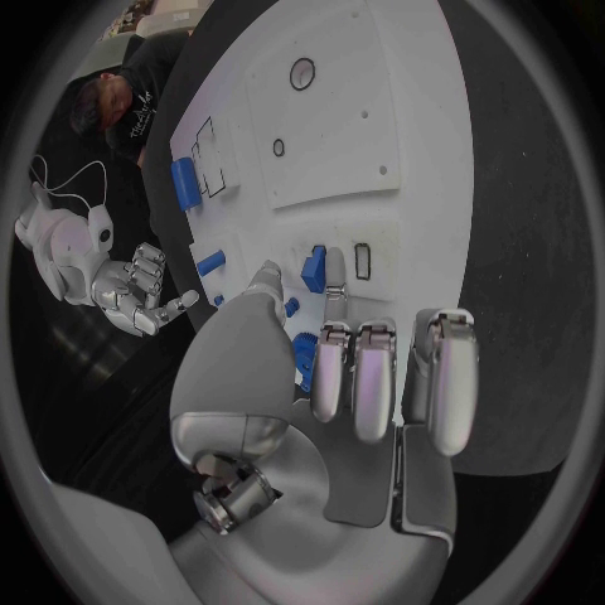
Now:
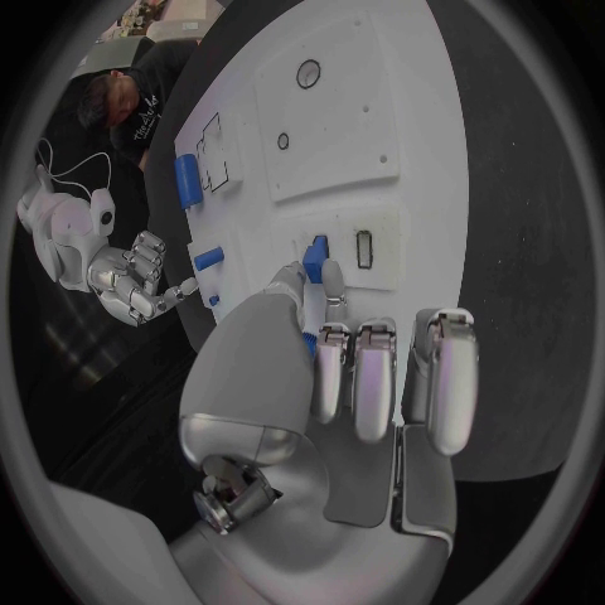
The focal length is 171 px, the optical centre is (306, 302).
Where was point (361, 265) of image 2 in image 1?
[359, 276]
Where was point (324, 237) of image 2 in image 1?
[323, 247]
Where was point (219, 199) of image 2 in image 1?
[218, 202]
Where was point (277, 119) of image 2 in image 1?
[272, 123]
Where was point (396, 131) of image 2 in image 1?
[397, 139]
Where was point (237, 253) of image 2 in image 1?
[238, 257]
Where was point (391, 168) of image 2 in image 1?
[391, 180]
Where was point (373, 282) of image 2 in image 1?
[372, 293]
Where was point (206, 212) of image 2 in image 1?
[205, 214]
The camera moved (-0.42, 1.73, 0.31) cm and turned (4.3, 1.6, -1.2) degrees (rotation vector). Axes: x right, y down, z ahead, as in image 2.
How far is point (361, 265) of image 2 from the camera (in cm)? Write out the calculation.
Same point in image 1: (359, 276)
Lens distortion: too large to triangulate
Depth ≈ 12.7 cm
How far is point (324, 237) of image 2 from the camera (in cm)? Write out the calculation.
Same point in image 1: (323, 247)
Lens distortion: too large to triangulate
Depth ≈ 13.3 cm
